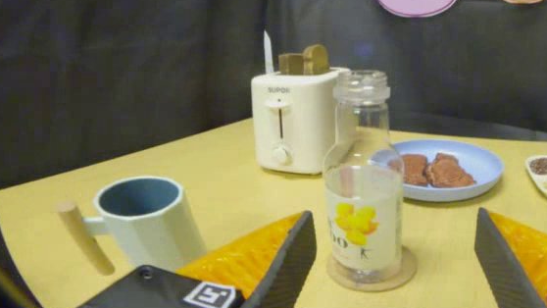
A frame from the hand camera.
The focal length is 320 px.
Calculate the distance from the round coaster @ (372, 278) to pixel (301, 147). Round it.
approx. 29 centimetres
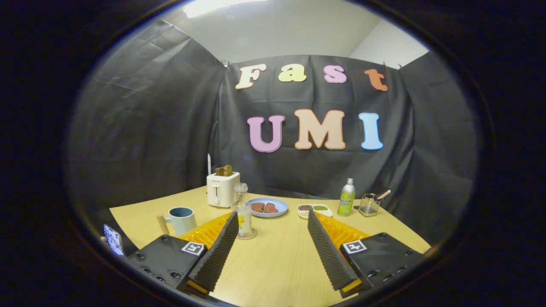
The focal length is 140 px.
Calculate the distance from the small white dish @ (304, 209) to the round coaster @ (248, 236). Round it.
approx. 32 centimetres
